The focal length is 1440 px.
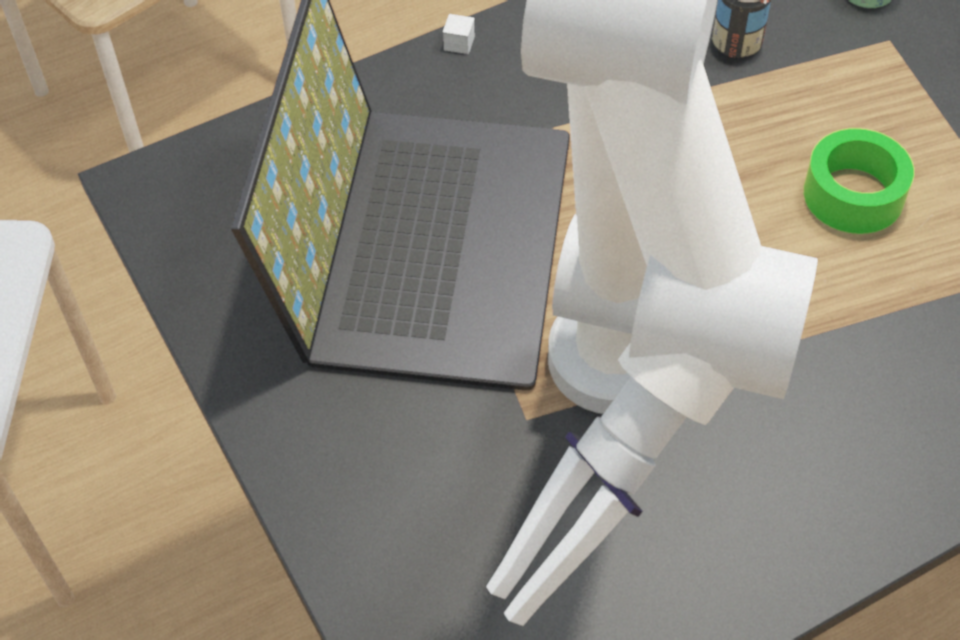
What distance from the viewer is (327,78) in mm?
1517

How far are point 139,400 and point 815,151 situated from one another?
1.39m

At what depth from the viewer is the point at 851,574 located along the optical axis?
4.365ft

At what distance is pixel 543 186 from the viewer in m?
1.59

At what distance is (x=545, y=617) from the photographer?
51.60 inches

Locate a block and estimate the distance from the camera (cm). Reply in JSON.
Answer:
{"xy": [458, 34], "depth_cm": 170.5}

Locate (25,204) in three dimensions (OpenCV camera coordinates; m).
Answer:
(-0.879, -0.223, 2.778)

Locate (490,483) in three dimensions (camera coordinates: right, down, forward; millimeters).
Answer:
(10, 158, 1391)

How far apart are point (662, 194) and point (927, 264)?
0.70 metres

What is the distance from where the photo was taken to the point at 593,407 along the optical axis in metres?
1.43

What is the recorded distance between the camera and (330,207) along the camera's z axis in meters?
1.52

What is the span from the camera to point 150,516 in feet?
7.83

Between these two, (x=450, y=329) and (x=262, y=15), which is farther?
(x=262, y=15)

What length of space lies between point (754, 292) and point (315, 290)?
0.63m

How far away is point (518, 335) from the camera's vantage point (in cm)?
147.5

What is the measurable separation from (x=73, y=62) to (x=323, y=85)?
166.8cm

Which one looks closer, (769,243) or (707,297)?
(707,297)
